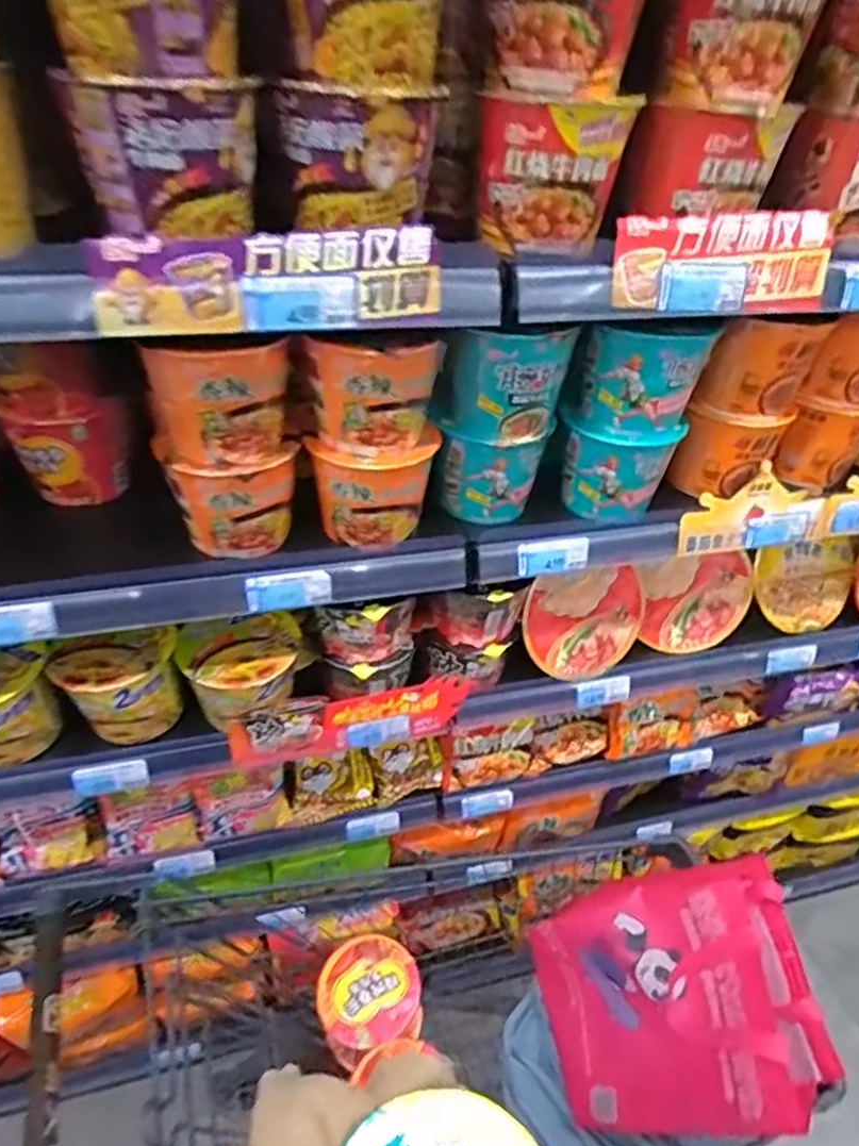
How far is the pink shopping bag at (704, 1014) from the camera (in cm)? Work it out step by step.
Opposite edges: (651, 872), (718, 1137)
Physical size ≈ 34.9 cm
Apparent size = √((718 - 651)² + (1137 - 872)²) = 273 px
Focal length ≈ 690 px
Distance from the camera = focal length · physical size / apparent size = 690 · 34.9 / 273 = 88.2 cm
